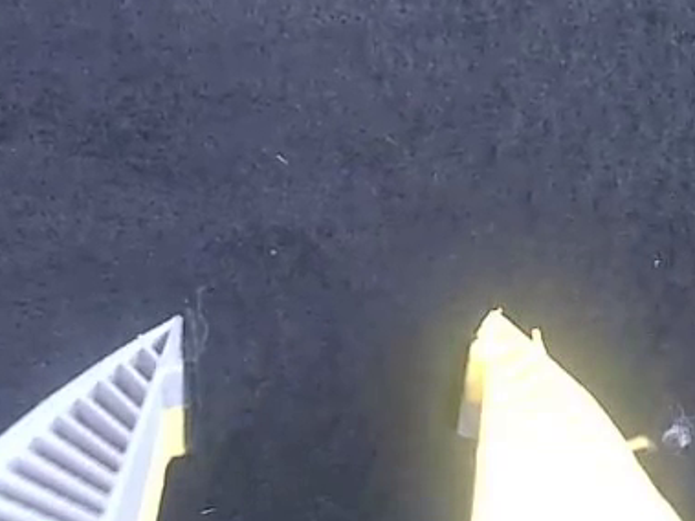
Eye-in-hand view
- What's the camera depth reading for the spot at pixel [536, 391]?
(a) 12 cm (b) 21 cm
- (a) 12 cm
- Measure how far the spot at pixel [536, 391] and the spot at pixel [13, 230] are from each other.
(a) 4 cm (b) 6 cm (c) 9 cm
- (c) 9 cm
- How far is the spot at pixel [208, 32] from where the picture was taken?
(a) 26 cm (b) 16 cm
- (b) 16 cm
